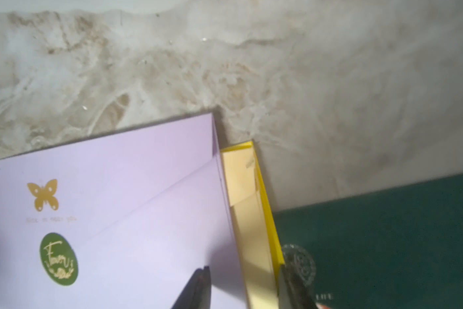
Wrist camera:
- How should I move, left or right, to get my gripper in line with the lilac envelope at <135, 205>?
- To grasp the lilac envelope at <135, 205>, the jaws have to slide left.
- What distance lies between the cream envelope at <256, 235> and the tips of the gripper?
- The gap from the gripper tips to the cream envelope at <256, 235> is around 2.0 cm.
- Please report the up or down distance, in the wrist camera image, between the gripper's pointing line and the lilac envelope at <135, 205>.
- To bring the jaws onto the lilac envelope at <135, 205> vertically in the wrist view, the gripper should travel 2.0 cm up.
